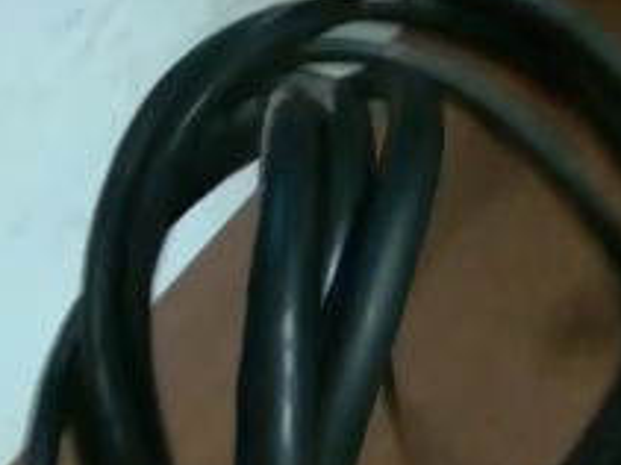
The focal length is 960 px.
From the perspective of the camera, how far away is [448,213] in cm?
67.1

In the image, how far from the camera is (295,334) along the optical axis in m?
0.080

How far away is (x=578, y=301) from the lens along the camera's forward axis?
1.866 feet

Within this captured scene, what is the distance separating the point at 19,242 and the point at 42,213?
0.084 feet

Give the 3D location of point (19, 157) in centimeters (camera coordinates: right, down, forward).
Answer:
(-18.5, -4.7, 60.4)

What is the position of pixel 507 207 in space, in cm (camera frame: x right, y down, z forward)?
(13.3, -1.6, 65.5)

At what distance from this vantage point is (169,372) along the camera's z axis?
0.648m

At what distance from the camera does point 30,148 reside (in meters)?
0.611

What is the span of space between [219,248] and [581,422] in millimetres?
327

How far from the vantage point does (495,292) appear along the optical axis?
59.7 centimetres

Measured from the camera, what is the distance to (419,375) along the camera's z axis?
0.567m

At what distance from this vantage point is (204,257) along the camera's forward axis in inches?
28.93

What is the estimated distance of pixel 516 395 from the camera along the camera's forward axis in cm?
53.1

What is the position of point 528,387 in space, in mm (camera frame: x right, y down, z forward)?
(121, 86, 533)
